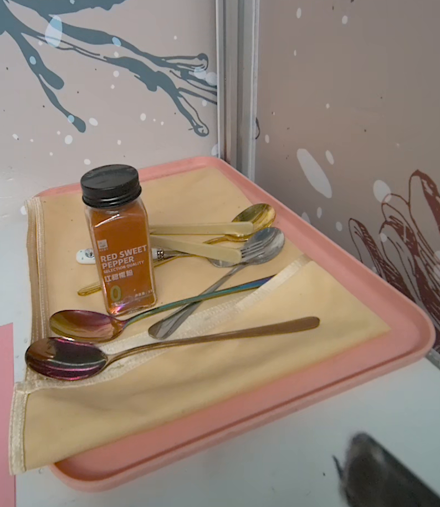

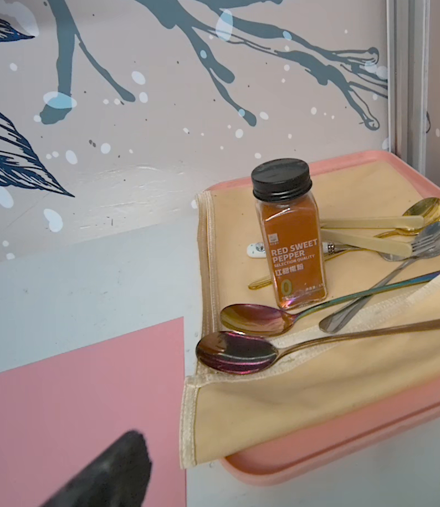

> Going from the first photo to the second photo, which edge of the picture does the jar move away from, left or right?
left
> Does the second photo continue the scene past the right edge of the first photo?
no
